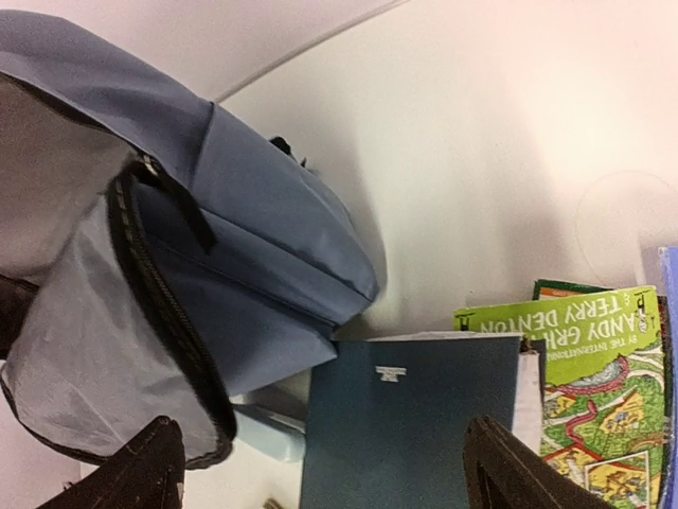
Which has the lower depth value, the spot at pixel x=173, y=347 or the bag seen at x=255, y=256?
The spot at pixel x=173, y=347
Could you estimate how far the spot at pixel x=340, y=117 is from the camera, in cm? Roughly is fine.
40 cm
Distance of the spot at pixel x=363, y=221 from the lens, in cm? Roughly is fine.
34 cm
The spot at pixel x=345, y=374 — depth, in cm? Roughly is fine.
24 cm
